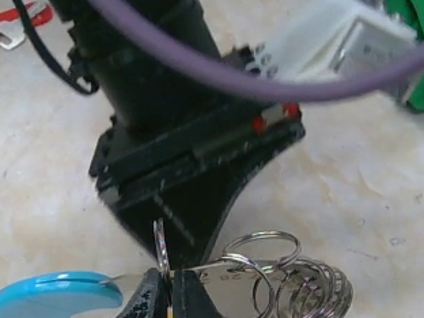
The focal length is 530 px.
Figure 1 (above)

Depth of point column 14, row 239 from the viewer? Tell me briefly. Estimated at 32.2 cm.
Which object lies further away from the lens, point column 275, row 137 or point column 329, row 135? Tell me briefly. It's point column 329, row 135.
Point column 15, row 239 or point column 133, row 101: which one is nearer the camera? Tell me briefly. That's point column 133, row 101.
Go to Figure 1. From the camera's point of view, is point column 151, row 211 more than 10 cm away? yes
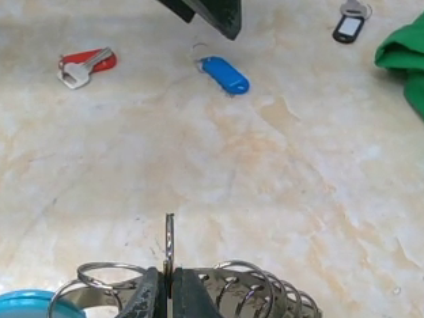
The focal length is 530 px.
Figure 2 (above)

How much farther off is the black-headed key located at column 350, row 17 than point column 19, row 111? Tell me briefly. It's 12.1 cm farther away.
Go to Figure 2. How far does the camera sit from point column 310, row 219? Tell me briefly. I'd say 37.3 cm.
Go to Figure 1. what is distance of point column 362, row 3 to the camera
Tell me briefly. Point column 362, row 3 sits about 22.5 cm away.
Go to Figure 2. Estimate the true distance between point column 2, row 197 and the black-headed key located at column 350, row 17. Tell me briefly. They're about 36.4 cm apart.
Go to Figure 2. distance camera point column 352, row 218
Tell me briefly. Approximately 37.8 cm.
